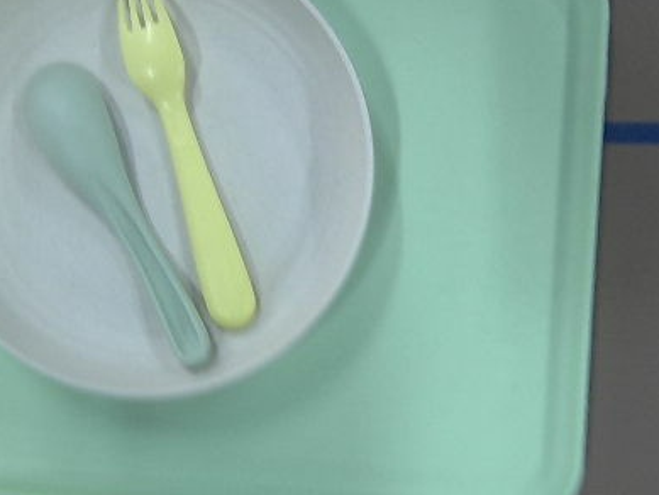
Prompt: What distance separates the spot at 288,87 from the spot at 49,487? (Unit: mm) Digits only.
Response: 213

Prompt: The spot at 288,87 is how far from the camera? (Unit: mm) Digits only.
Response: 364

Prompt: Tell me how far into the scene the spot at 175,170 sits, measured from the camera. (Unit: mm) Digits only.
Response: 362

Prompt: 200 mm — is the spot at 49,487 closer than that to the camera?
Response: no

Prompt: How far apart, point to point, are the spot at 625,229 and the spot at 493,77? (Unit: mm) Digits only.
Response: 94

Prompt: What's the distance to the spot at 625,229 from the camera position? (Unit: mm) Digits only.
Response: 361

